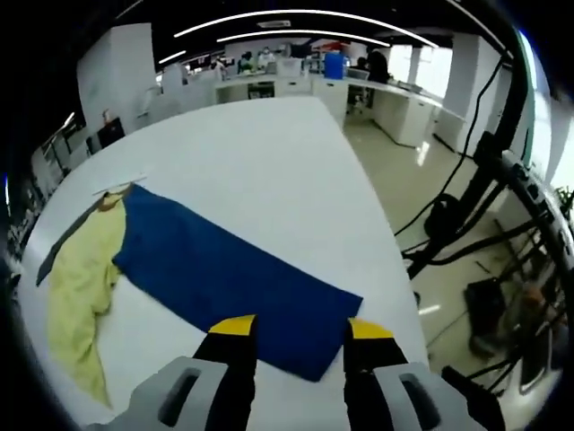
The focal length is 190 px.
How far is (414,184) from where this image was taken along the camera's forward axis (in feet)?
5.248

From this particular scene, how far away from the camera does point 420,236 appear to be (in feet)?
3.933

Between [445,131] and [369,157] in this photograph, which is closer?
[369,157]

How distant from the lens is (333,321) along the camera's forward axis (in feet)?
0.480

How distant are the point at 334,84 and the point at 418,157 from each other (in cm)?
136.3

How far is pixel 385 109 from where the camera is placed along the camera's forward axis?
7.201 feet

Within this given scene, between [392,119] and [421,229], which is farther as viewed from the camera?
[392,119]

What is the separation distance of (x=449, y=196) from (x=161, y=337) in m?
1.538

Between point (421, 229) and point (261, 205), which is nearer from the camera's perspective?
point (261, 205)

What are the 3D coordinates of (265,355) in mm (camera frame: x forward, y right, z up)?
(130, -25, -102)

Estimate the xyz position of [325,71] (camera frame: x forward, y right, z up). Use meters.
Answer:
(1.634, 0.341, 1.853)

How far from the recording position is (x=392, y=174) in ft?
5.504

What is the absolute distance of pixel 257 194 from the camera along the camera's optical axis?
26.3 cm

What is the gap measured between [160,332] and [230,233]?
0.135m

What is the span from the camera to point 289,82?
5.116ft

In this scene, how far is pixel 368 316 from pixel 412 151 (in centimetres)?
264.7

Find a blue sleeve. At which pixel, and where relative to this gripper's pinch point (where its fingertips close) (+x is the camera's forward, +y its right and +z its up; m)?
(230, 283), offset (0.040, -0.073, 0.005)

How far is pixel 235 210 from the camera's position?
24.5cm
